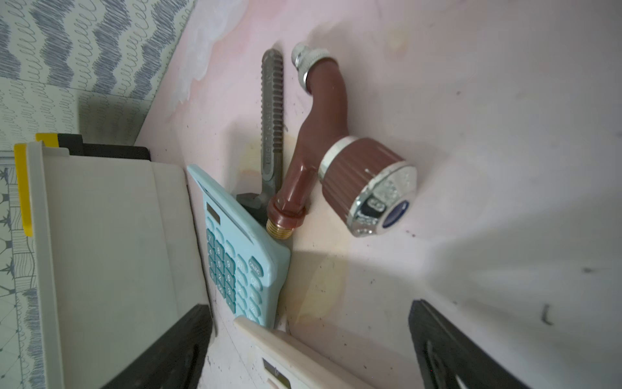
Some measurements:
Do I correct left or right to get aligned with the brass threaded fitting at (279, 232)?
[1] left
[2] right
[1]
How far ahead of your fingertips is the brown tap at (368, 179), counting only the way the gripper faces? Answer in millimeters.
15 mm
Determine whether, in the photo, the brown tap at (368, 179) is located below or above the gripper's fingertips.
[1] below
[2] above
[2]
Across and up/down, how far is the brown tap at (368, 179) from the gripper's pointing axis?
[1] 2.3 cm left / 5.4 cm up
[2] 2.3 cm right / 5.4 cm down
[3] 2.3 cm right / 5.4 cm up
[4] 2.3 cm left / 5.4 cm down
[3]
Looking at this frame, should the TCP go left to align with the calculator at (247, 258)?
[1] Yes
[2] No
[1]
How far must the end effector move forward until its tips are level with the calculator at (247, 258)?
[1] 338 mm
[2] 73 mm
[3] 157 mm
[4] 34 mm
[2]
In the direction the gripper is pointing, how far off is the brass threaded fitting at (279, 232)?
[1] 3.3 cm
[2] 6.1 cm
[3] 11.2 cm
[2]
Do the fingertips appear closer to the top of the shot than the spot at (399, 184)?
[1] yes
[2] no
[2]
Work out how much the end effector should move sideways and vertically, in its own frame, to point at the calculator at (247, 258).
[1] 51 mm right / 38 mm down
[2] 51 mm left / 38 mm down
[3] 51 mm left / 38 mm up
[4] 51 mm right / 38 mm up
[2]
